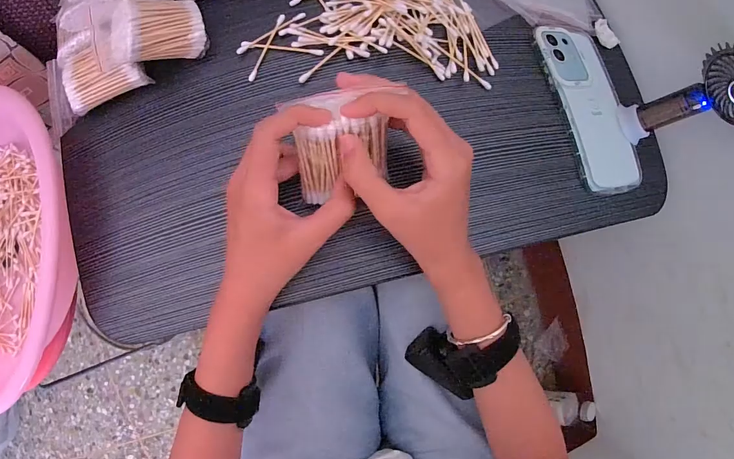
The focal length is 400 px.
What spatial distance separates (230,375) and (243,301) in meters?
0.06

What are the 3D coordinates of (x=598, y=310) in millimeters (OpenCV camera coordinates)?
(402, 118, 584)

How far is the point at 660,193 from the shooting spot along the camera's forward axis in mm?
334

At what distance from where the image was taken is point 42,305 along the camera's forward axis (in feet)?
0.74

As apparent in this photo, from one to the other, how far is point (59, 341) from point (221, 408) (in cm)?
24.2

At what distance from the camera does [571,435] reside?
2.187 ft

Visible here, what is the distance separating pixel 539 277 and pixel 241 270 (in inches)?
28.12

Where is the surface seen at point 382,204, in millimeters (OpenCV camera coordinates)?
(9, -15, 234)

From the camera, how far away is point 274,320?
0.33m

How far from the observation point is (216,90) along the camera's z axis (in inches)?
11.72

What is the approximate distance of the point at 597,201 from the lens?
0.32 meters

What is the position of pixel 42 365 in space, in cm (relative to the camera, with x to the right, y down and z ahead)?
(-35.4, 13.4, 30.6)

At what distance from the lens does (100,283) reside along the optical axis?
0.28 metres

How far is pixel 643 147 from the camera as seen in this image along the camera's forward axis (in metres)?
0.33

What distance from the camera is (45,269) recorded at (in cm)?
22.9

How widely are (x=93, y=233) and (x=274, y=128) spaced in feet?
0.66
